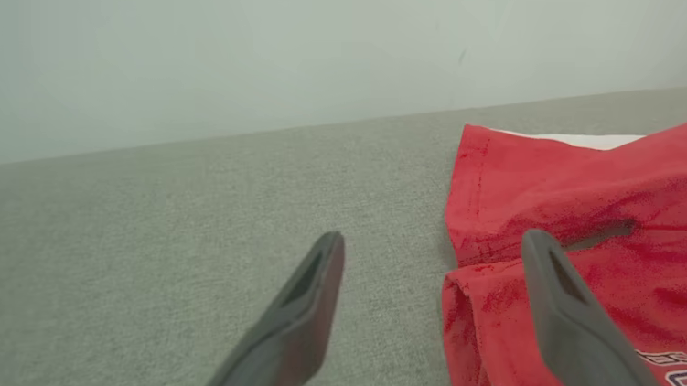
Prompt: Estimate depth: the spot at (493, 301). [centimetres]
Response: 15.8 centimetres, roughly.

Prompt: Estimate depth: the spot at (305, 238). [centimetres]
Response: 23.6 centimetres, roughly.

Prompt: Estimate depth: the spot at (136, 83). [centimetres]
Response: 49.8 centimetres, roughly.

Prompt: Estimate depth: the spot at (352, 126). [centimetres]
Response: 37.2 centimetres, roughly.

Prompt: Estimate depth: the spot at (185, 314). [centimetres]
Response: 20.2 centimetres, roughly.

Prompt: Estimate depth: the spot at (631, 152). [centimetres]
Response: 22.7 centimetres, roughly.

